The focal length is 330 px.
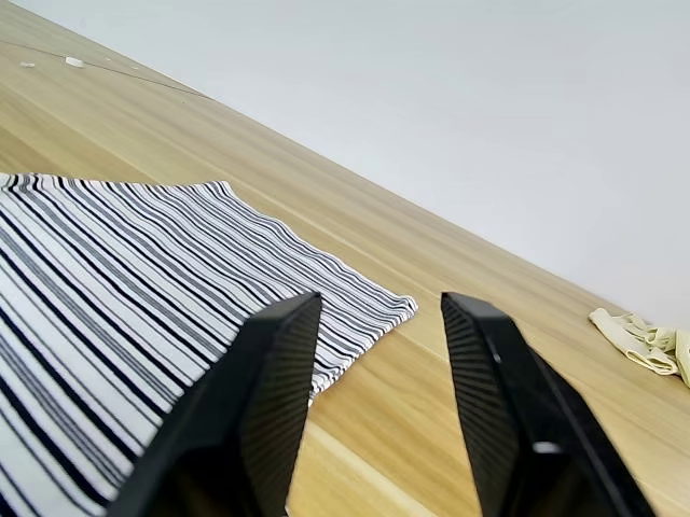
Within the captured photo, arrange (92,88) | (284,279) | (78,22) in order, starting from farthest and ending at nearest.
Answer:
(78,22), (92,88), (284,279)

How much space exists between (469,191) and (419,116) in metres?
0.164

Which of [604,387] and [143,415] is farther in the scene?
[604,387]

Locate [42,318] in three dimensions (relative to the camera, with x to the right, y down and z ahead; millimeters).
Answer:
(-163, 22, 173)

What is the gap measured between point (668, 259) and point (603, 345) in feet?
0.809

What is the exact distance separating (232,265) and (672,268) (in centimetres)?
69.6

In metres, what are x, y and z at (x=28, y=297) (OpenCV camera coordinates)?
(-0.177, 0.012, 0.179)

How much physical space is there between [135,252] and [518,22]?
0.623 m

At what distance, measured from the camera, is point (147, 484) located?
4.5 centimetres

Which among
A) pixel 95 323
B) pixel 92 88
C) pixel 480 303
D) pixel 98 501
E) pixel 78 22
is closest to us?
pixel 480 303

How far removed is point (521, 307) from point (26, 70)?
0.775 meters

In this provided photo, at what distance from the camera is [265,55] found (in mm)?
652

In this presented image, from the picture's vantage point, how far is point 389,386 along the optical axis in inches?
9.28

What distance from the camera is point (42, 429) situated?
0.135 meters

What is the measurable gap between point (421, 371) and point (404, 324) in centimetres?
5.5

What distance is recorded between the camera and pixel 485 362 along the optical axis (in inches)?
2.56

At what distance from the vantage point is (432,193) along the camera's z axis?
642mm

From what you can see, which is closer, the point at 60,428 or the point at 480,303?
the point at 480,303

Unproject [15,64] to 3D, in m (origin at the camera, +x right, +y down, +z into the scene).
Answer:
(-0.485, -0.309, 0.457)

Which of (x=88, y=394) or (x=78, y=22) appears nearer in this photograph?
(x=88, y=394)

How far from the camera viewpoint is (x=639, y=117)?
0.495 m

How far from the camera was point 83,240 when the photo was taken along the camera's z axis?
0.231m

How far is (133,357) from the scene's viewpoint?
0.175 meters
